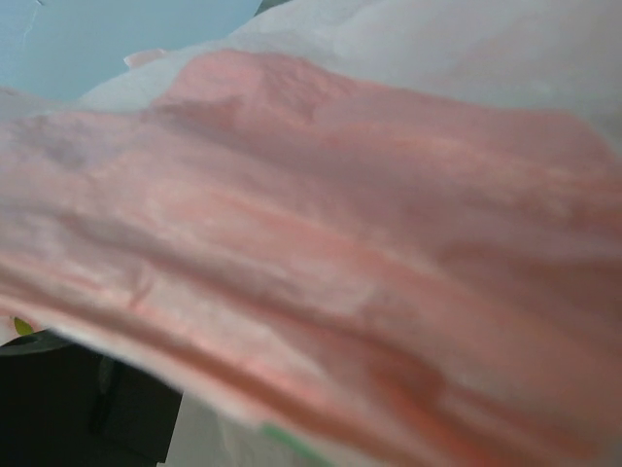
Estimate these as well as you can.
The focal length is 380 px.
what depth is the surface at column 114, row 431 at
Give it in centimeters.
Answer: 8.4 centimeters.
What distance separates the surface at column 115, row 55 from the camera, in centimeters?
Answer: 44.8 centimeters, roughly.
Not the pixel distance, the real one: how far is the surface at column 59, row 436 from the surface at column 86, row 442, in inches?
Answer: Somewhere around 0.3 inches.
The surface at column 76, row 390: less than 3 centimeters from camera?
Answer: no
